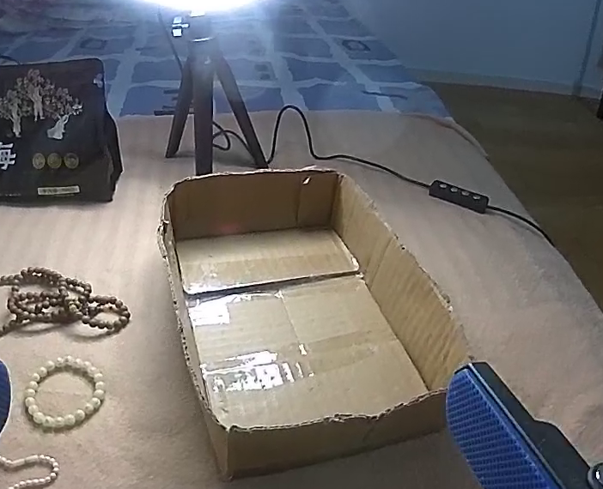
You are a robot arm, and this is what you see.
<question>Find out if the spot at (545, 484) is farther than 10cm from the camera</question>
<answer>Nope</answer>
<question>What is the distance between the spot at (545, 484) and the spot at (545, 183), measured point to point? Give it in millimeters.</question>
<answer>1478mm</answer>
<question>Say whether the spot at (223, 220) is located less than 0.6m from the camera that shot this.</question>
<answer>Yep</answer>
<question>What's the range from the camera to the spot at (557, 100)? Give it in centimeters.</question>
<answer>194.0cm</answer>
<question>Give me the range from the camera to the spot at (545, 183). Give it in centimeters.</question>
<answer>138.3cm</answer>
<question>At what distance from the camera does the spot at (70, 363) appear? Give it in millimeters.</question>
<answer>354mm</answer>
